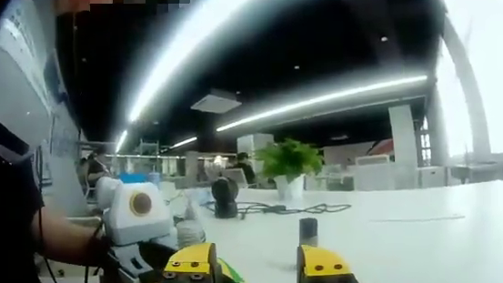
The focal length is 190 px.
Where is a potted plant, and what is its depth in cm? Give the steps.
Pixel: (288, 159)
Edges: (271, 177), (319, 154)
Span in the image = sqrt((319 - 271)^2 + (177 - 154)^2) = 53 px
Real span ≈ 26.5 cm
Distance = focal length * real span / span in the image = 190 * 26.5 / 53 = 95.0 cm
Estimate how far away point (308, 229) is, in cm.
25.8
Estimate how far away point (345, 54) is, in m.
2.581
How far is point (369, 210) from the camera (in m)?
0.570
